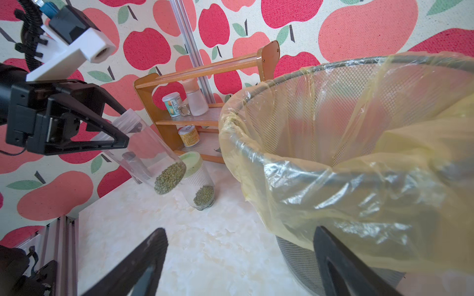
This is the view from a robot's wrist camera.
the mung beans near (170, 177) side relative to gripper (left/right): left
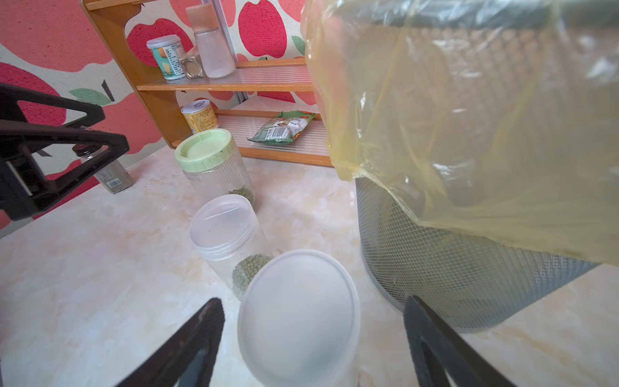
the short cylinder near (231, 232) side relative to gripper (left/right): left
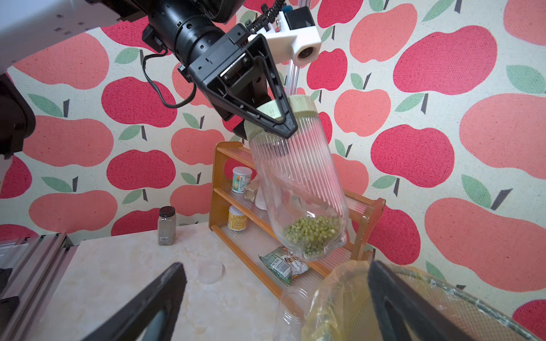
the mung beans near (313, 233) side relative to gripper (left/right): right
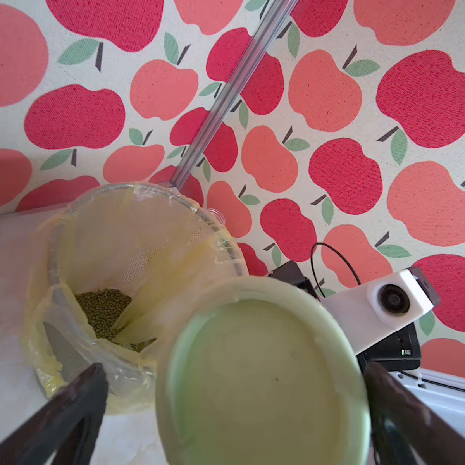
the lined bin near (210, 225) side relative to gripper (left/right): left
